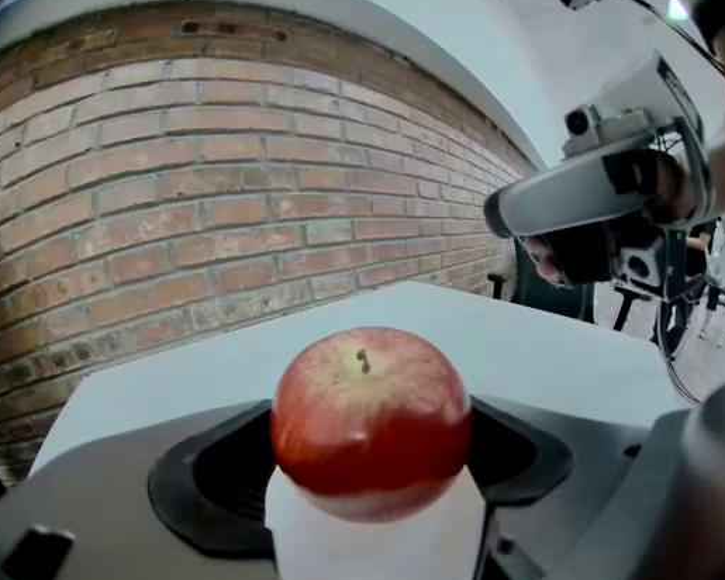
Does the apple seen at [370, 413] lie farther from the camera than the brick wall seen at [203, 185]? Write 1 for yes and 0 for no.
0

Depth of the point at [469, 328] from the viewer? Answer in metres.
0.315 m

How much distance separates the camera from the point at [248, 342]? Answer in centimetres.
32.7 cm

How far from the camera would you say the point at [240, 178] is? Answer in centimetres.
33.3 cm

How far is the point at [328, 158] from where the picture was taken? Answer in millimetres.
421 mm

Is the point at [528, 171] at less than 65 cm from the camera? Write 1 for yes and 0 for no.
0

